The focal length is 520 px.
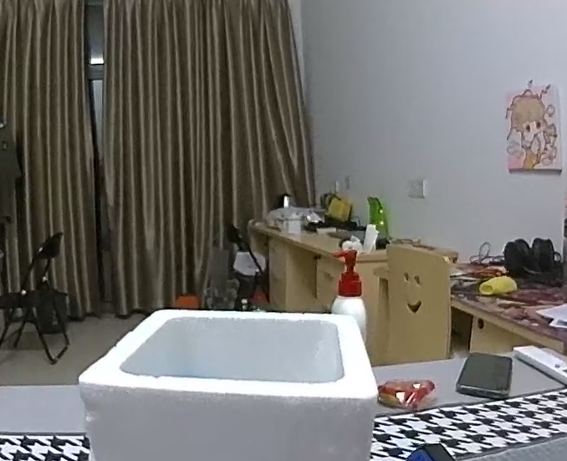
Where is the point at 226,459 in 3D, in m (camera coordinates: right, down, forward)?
(-0.029, 0.128, 0.268)

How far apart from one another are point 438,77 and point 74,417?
2.252 m

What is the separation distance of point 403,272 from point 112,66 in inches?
121.62

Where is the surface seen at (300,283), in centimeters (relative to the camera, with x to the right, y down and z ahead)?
(9.5, 28.6, 281.4)

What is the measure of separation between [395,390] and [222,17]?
3.888 m

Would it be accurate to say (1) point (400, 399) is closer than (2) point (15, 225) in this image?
Yes

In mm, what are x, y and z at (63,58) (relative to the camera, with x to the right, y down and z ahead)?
(-1654, -1402, 3624)

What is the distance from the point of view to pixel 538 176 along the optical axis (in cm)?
171.7

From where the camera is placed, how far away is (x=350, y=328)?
0.398 meters

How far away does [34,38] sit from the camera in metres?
3.543

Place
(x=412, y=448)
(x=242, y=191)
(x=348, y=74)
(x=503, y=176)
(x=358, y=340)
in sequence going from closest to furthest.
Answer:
(x=358, y=340) < (x=412, y=448) < (x=503, y=176) < (x=348, y=74) < (x=242, y=191)

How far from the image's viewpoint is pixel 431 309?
1.387 metres

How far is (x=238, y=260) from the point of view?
3.448 meters

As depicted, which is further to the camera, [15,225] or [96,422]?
[15,225]

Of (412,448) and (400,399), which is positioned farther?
(400,399)

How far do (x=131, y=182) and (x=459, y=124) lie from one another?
8.362 feet

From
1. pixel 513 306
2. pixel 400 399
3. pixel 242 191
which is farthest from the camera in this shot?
pixel 242 191

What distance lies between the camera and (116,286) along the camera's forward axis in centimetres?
385.3

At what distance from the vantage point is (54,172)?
3.659 meters

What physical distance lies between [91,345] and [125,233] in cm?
104.2

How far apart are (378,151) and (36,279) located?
92.46 inches

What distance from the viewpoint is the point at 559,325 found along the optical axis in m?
1.001

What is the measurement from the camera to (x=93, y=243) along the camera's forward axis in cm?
380.5
